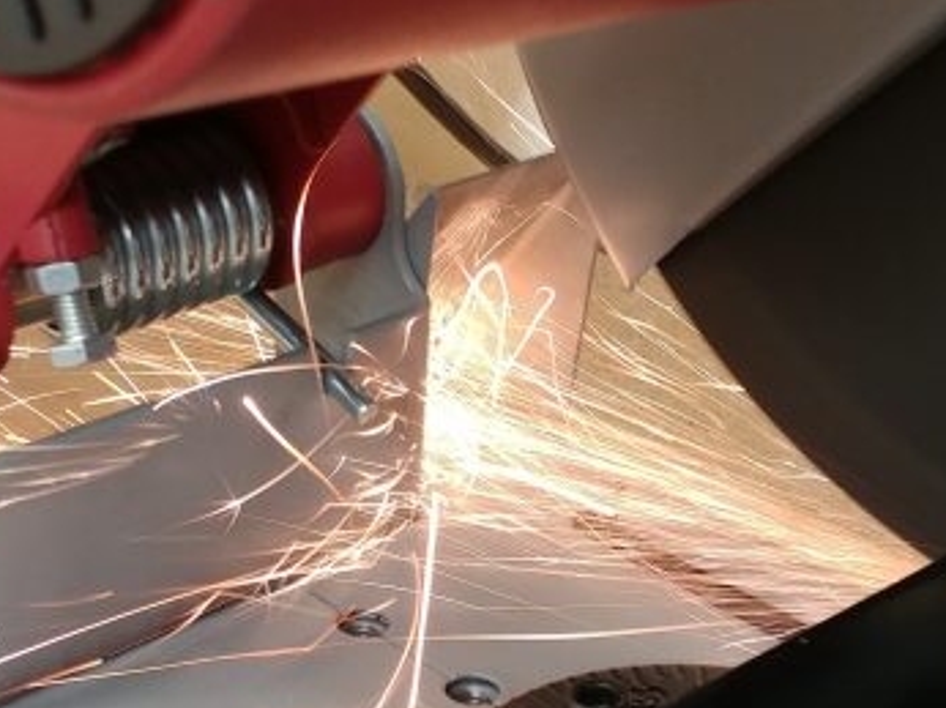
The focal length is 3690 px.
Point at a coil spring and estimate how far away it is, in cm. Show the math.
Location: (176, 222)
Edges: (110, 332), (233, 135)
Size in the image = sqrt((233 - 110)^2 + (332 - 135)^2) = 232 px
True size: about 4.4 cm
Depth = focal length * true size / size in the image = 3690 * 4.4 / 232 = 70.0 cm
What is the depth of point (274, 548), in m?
0.774
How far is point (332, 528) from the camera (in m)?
0.787
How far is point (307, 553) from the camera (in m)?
0.787
